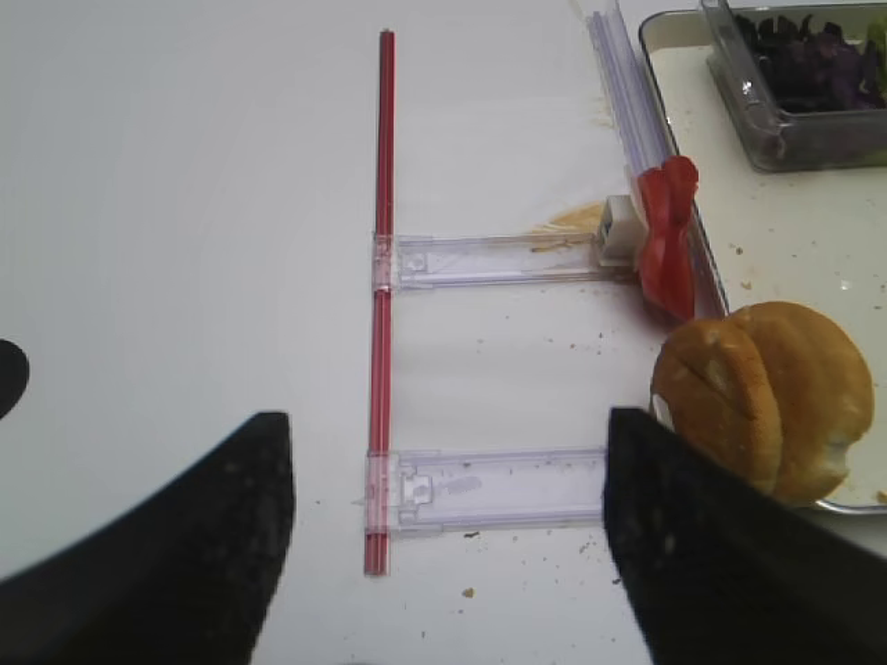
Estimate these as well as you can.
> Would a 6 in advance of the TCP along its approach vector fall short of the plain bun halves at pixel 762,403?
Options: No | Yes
No
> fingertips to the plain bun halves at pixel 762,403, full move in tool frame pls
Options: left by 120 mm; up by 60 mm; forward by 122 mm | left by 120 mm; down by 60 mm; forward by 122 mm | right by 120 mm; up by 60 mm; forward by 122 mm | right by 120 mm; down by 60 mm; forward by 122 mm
right by 120 mm; down by 60 mm; forward by 122 mm
